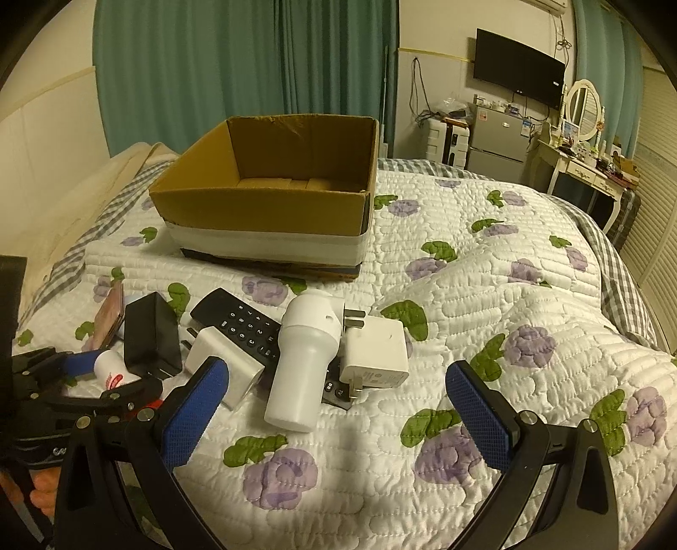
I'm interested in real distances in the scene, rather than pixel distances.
The Euclidean distance from pixel x=444, y=259 to pixel x=370, y=441 measures 0.21 meters.
The Euclidean distance from pixel x=415, y=131 to pixel x=181, y=375 measures 2.11 meters.
The distance from the camera to pixel x=246, y=77 is 1.24 meters.
When pixel x=415, y=131 and pixel x=181, y=375 are compared by camera distance, the farther is pixel x=415, y=131.
The real-world distance between pixel x=376, y=375 and pixel x=293, y=454 is approximately 0.08 meters.
Pixel x=293, y=454 has a depth from the camera of 0.13 meters.
